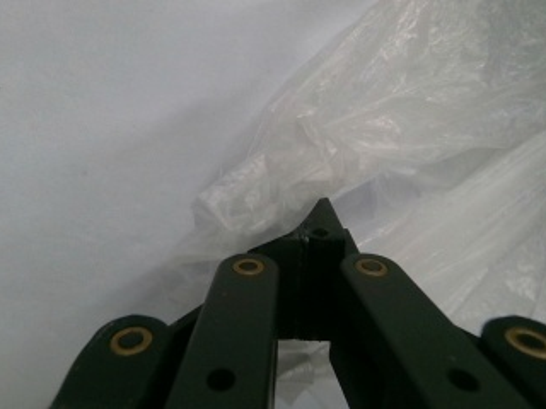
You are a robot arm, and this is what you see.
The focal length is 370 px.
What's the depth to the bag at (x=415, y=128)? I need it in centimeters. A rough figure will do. 13
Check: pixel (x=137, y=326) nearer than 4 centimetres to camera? No
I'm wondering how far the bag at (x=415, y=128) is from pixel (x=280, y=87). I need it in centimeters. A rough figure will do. 5
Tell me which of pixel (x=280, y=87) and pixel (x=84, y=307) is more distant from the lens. pixel (x=280, y=87)
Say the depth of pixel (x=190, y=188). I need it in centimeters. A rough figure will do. 10
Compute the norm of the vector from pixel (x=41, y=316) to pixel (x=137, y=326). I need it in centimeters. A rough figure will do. 4
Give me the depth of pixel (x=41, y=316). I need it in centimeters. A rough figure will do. 8
